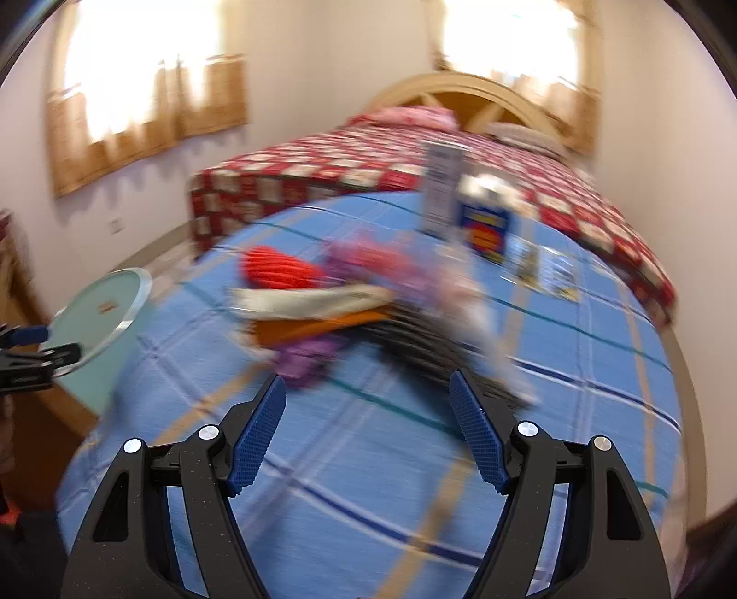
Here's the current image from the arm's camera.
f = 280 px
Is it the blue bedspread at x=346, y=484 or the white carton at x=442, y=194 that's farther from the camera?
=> The white carton lies farther out.
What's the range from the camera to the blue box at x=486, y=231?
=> The depth is 32.5 centimetres.
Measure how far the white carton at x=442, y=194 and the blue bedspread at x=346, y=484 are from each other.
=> Just about 33.9 centimetres.
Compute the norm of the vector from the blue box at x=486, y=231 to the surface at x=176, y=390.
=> Somewhere around 36.6 centimetres.
